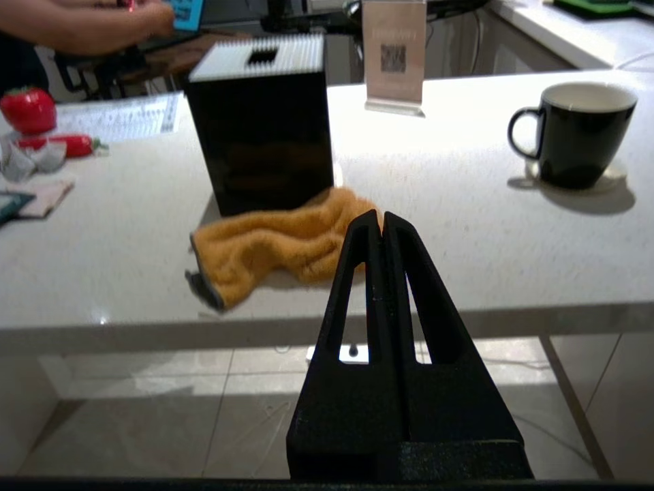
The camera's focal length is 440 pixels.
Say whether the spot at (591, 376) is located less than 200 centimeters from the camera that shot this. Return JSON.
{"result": true}
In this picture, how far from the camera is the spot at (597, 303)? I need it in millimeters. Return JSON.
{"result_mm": 352}
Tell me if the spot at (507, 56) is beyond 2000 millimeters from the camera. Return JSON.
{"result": false}
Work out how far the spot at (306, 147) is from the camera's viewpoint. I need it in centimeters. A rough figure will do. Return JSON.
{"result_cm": 45}
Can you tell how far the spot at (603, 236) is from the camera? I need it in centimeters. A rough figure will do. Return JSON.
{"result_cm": 42}
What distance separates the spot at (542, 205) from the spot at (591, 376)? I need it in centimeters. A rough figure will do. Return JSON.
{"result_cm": 97}
